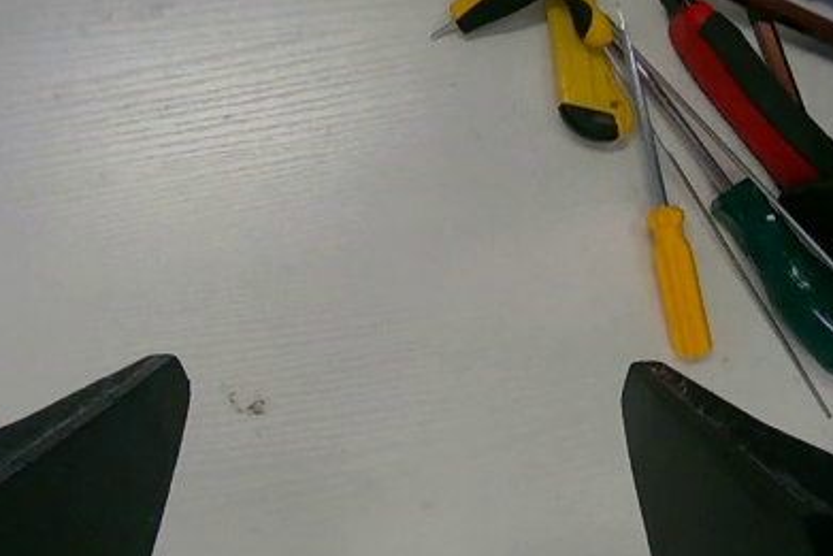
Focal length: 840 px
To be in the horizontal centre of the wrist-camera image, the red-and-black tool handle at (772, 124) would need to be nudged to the left.
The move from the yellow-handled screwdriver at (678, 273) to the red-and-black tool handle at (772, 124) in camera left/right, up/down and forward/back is 4.0 centimeters right, 6.5 centimeters up and 0.3 centimeters back.
